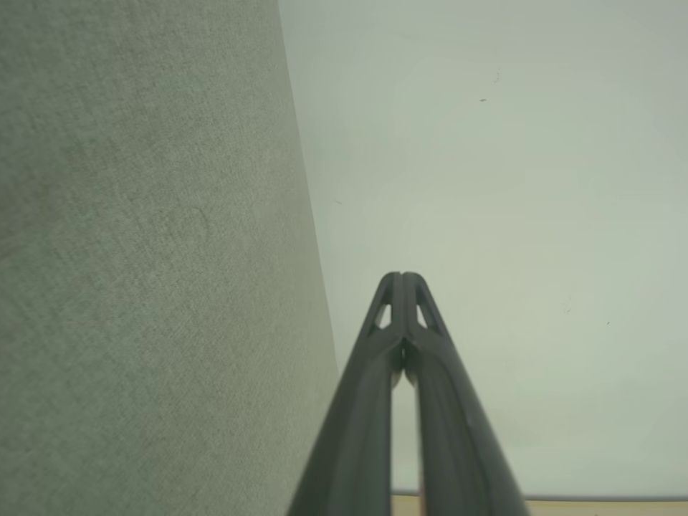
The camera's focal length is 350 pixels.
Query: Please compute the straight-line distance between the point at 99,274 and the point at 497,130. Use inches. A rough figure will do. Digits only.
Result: 23
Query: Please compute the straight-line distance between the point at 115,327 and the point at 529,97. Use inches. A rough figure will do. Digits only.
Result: 24
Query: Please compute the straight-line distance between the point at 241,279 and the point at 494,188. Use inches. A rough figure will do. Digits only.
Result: 20
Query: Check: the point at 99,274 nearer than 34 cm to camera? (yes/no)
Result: Yes.
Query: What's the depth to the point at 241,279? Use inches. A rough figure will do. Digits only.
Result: 10
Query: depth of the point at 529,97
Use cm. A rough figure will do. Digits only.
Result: 51
